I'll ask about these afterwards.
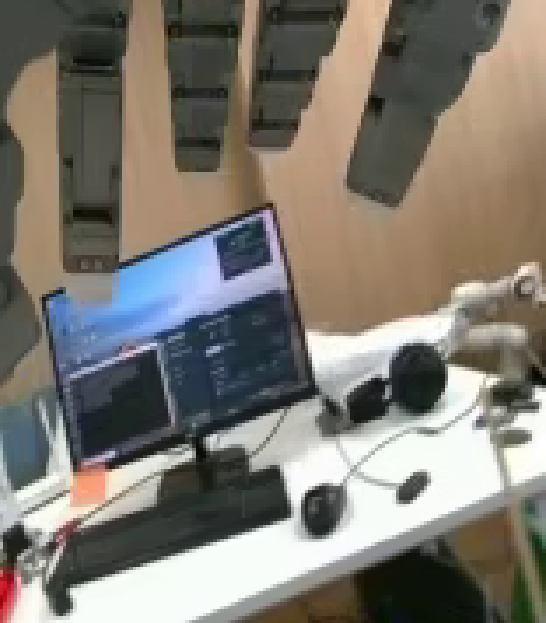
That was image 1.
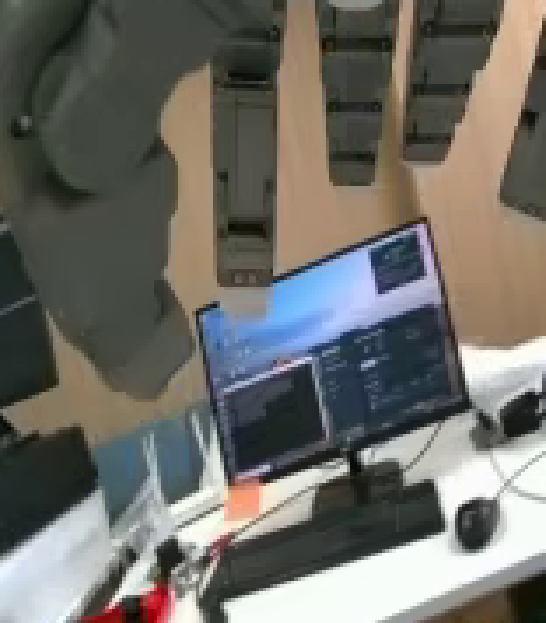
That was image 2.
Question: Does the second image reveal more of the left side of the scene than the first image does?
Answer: yes

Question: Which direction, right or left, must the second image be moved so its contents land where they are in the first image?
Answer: left

